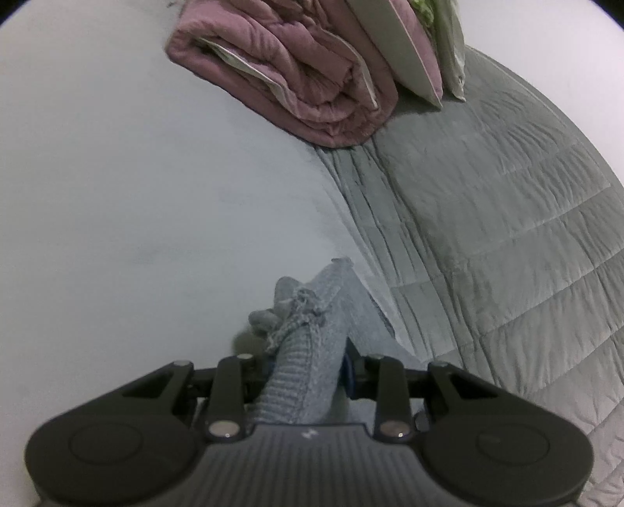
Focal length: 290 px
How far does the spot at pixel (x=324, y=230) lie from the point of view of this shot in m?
In camera coordinates, the spot at pixel (x=324, y=230) has a depth of 0.427 m.
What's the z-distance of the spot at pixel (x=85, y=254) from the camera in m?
The estimated depth of the spot at pixel (x=85, y=254) from the camera is 0.141 m.
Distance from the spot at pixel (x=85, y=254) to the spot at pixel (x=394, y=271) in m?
The spot at pixel (x=394, y=271) and the spot at pixel (x=85, y=254) sit about 0.462 m from each other.
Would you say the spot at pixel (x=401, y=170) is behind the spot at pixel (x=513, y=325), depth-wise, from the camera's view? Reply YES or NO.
YES.
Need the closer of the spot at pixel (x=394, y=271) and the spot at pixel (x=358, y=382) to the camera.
When the spot at pixel (x=394, y=271) and the spot at pixel (x=358, y=382) are compared by distance to the camera, the closer is the spot at pixel (x=358, y=382).
